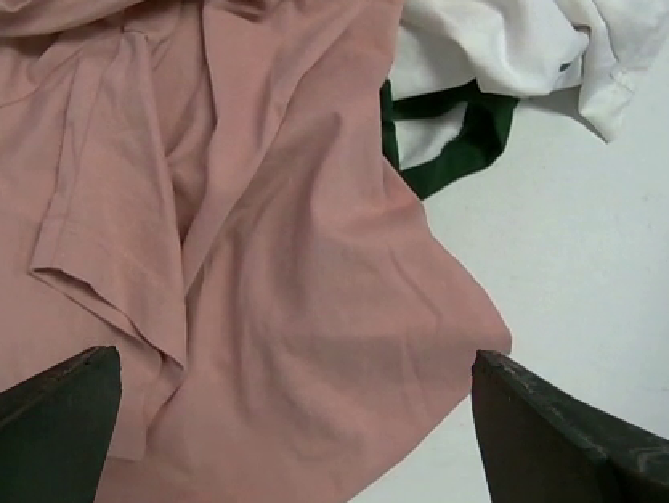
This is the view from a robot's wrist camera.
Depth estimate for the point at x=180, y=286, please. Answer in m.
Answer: 0.293 m
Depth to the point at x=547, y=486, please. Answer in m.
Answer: 0.098 m
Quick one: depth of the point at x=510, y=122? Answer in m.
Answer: 0.385 m
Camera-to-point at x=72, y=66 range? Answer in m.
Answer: 0.283 m
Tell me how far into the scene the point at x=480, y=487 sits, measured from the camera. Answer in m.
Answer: 0.416 m
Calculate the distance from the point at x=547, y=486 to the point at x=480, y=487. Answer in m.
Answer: 0.346 m
